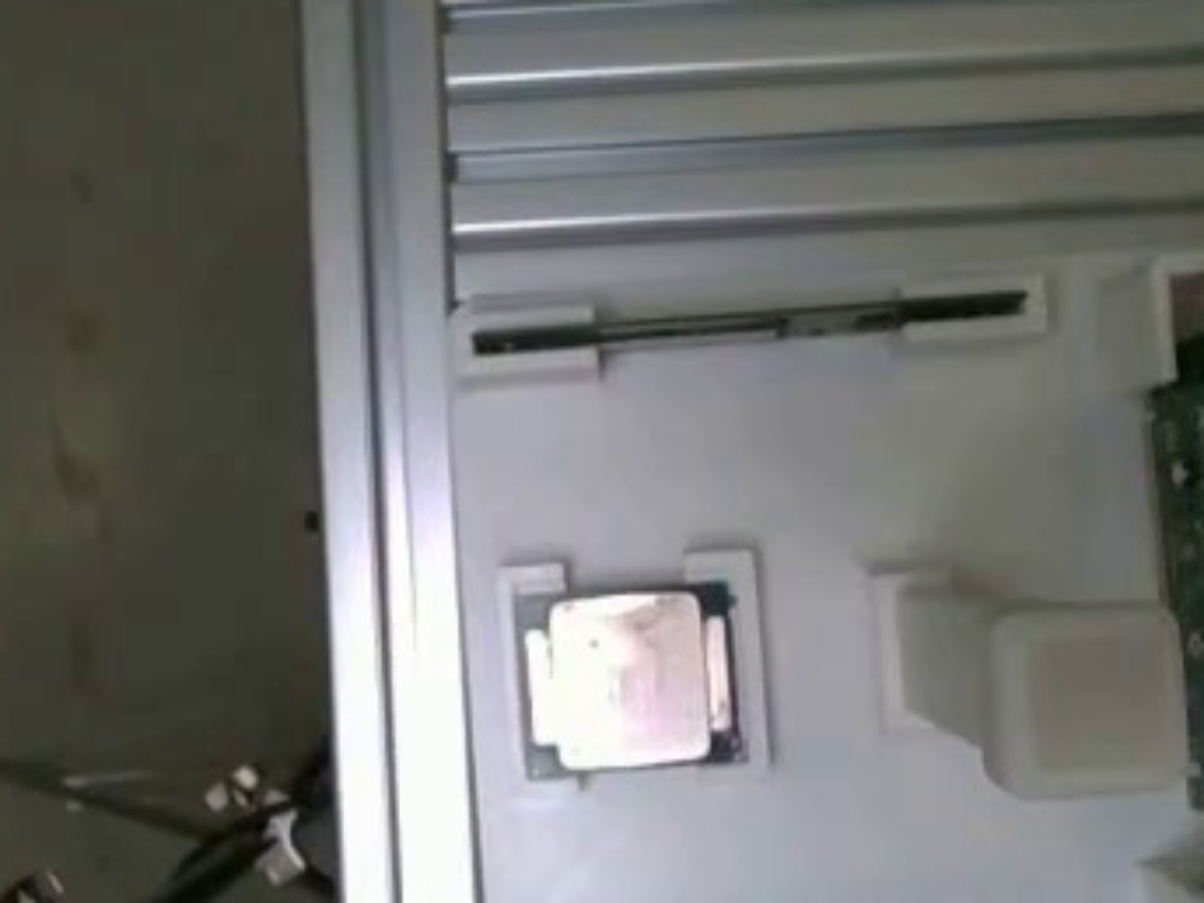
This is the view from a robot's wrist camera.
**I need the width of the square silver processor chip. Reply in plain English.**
The real-world width of the square silver processor chip is close to 4.9 centimetres.

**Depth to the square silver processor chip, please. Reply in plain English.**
The depth of the square silver processor chip is 33.3 centimetres.

